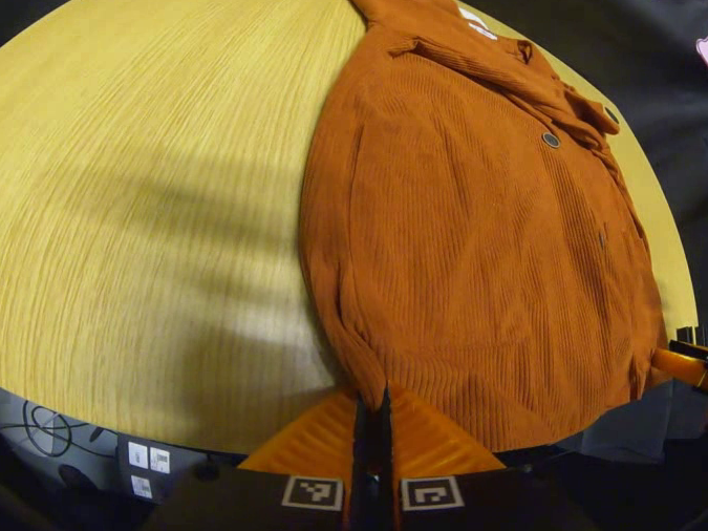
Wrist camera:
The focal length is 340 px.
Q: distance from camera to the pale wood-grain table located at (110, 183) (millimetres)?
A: 129 mm
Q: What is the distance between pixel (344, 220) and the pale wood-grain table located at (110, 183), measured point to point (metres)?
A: 0.123 m
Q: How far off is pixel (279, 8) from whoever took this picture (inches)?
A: 8.5 in
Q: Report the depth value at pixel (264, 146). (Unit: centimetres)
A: 16.7 cm
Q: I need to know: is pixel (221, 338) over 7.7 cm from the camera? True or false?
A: true
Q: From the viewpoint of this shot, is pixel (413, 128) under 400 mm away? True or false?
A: true
